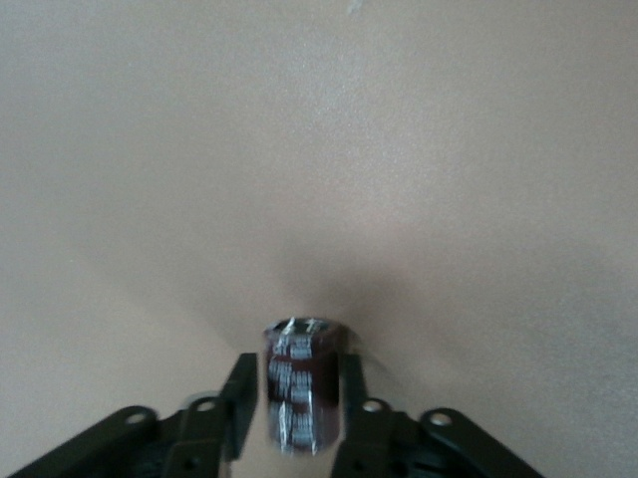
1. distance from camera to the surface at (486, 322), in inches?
6.0 in.
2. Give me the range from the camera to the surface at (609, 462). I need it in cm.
14.3 cm.
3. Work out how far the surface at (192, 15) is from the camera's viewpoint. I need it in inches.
7.0 in.
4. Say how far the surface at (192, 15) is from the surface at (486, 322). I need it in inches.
7.4 in.
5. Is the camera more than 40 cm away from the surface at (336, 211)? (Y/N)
N.
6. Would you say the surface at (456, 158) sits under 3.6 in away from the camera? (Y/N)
N.
